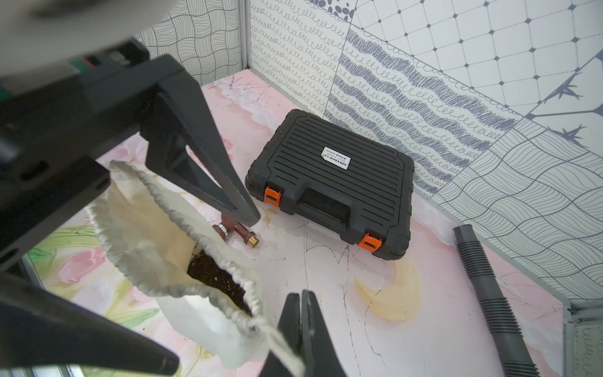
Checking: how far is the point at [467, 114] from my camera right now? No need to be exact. Approx. 46 cm
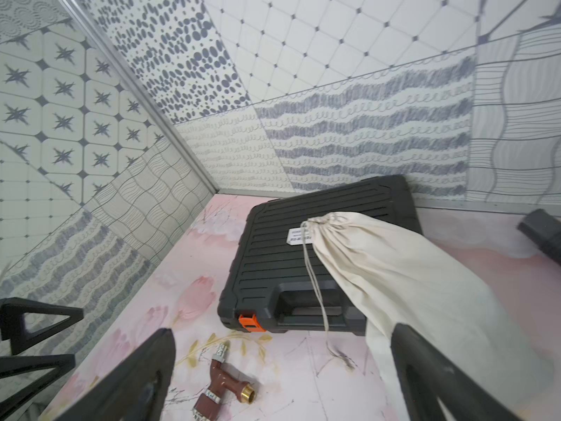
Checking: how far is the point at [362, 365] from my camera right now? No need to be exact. Approx. 36 cm
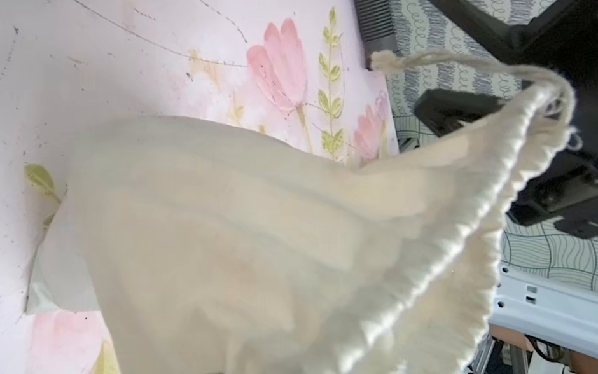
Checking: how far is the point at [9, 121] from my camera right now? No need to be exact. Approx. 26 cm
